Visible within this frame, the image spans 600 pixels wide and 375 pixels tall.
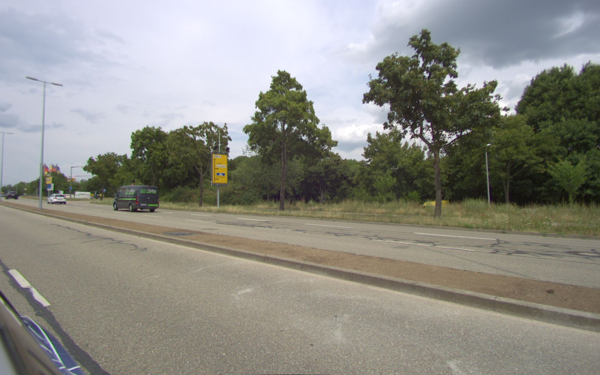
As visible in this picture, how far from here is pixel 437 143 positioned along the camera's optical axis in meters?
17.6

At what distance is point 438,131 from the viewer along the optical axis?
18.3 m

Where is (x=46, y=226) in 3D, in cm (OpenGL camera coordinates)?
(-1262, -199, -1583)

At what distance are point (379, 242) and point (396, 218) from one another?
380 inches

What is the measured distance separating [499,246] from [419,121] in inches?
387

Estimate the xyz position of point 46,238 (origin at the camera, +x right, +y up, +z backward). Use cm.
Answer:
(-909, -186, -1137)

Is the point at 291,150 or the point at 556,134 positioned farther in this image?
the point at 556,134

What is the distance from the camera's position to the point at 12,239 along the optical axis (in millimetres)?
11285

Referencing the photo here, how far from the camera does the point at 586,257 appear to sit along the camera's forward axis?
26.4ft

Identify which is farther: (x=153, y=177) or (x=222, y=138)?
(x=153, y=177)

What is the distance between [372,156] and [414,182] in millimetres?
6327

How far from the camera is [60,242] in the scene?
10.3 m

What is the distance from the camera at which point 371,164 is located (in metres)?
44.2

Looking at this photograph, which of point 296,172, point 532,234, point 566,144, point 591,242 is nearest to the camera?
point 591,242

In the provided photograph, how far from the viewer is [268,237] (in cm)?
1133

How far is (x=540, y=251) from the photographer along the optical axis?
897 cm

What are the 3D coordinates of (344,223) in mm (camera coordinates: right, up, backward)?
(3027, -2244, -19186)

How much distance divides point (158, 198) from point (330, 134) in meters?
15.1

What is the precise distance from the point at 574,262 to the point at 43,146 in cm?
3286

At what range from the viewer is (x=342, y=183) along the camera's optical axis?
46.4m

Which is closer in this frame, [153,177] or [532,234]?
[532,234]

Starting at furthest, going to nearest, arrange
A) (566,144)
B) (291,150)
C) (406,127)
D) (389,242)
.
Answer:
1. (566,144)
2. (291,150)
3. (406,127)
4. (389,242)

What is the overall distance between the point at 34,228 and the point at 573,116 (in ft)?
139
